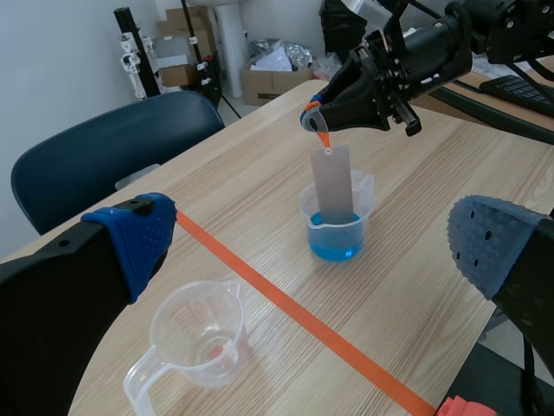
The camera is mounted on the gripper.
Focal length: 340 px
Query: Say whether pixel (416,81) sits closer to the lens than pixel (238,96) does.
Result: Yep
Query: Which is farther from the spot the photo was taken from, pixel (442,391) or pixel (287,109)?
Result: Pixel (287,109).
Query: Work out whether pixel (318,172) or pixel (500,118) is the more distant one.
Result: Pixel (500,118) is further.
Query: What's the camera's distance to pixel (235,265)? Roughly is fine.
Result: Depth: 48cm.
